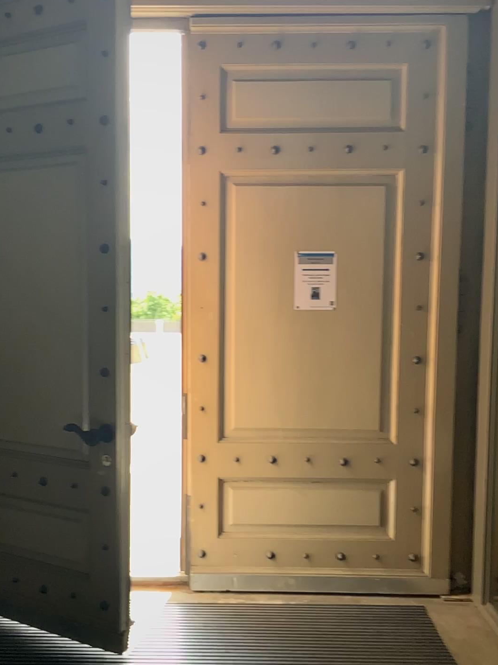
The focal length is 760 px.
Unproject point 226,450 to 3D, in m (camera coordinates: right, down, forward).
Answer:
(-0.12, 0.61, 3.90)

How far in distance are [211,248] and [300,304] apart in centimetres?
53

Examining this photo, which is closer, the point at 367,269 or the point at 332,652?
the point at 332,652

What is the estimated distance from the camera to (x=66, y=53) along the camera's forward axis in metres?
3.25

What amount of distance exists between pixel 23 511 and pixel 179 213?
1.64 meters

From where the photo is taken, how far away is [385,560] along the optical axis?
12.9 ft

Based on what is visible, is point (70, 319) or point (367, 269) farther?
point (367, 269)

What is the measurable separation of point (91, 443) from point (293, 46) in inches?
84.9

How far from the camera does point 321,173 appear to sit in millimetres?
3824

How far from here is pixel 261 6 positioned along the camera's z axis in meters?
3.72

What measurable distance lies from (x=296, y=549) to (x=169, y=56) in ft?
8.48

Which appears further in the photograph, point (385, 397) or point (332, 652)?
point (385, 397)

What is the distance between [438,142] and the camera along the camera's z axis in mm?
3795

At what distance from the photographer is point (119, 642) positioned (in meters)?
3.23

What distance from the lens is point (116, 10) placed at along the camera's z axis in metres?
3.14

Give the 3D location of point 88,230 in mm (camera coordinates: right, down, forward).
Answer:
(-684, -432, 3217)

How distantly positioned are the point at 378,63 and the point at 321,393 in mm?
1660

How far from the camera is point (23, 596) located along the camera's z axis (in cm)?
349

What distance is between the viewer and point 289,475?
3902 millimetres

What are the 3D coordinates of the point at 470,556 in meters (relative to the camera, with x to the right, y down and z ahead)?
(1.13, 1.15, 3.85)

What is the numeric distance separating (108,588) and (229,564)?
2.85 feet
